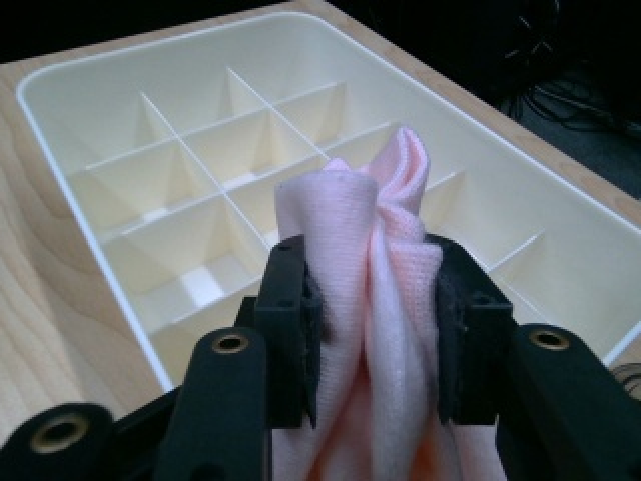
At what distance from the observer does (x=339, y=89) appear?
310 mm

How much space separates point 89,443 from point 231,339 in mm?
23

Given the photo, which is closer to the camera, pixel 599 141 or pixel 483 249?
pixel 483 249

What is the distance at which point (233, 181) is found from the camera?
303 millimetres

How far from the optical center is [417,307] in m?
0.087

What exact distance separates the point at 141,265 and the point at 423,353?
7.03 inches

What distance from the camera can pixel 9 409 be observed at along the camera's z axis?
0.663 feet

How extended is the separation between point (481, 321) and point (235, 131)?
0.789ft

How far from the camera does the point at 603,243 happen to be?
0.200 meters

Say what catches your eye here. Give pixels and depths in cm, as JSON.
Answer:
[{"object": "soft pink knitted cloth", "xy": [375, 241], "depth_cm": 9.2}]

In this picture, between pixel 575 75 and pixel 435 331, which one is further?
pixel 575 75

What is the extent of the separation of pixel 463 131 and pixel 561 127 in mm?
1626

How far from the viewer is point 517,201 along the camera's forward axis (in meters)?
0.231

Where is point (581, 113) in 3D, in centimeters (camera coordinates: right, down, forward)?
(100.5, -48.9, 164.6)

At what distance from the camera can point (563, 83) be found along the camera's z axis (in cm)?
172.8

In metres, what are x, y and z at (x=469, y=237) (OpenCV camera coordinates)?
(0.092, -0.002, 0.266)

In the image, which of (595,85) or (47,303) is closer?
(47,303)

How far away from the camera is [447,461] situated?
0.084 m
